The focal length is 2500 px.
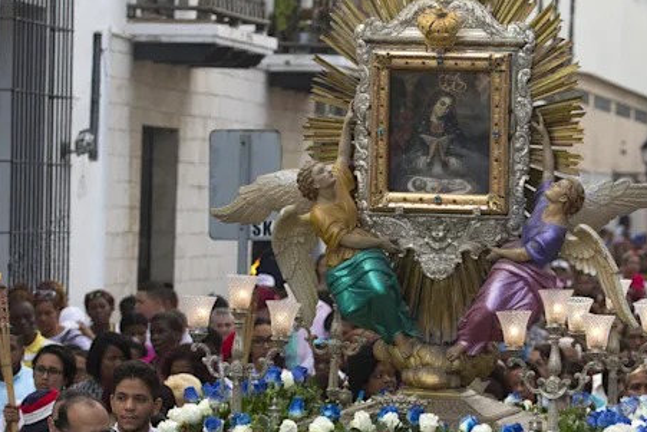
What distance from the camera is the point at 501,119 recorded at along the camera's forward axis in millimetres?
11245

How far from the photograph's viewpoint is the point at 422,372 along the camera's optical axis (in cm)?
1129

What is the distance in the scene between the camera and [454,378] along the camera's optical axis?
37.1 ft

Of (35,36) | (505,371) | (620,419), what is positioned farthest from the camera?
(35,36)

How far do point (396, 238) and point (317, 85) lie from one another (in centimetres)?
91

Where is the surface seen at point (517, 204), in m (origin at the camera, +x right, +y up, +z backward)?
(0.87, 0.05, -11.25)

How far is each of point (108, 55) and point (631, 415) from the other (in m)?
11.7

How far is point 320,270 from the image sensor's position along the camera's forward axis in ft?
43.5

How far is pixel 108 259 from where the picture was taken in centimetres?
2147

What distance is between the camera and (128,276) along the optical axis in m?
22.1

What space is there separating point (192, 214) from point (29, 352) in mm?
9157

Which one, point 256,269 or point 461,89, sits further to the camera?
point 256,269

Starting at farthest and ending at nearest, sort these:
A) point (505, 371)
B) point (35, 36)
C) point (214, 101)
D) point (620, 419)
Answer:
point (214, 101)
point (35, 36)
point (505, 371)
point (620, 419)

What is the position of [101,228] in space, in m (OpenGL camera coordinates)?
(-1.88, -0.11, -21.29)

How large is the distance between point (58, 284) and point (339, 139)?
6.32 metres

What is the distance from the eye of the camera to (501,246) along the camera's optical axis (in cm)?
1124

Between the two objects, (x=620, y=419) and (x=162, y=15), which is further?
(x=162, y=15)

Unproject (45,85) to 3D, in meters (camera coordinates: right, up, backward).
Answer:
(-2.20, 1.03, -19.93)

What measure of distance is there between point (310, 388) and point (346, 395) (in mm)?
200

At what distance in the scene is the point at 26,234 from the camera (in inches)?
772

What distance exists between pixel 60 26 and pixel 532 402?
9.42m

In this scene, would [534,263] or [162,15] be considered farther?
[162,15]

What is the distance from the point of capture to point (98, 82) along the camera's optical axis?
21.0 meters
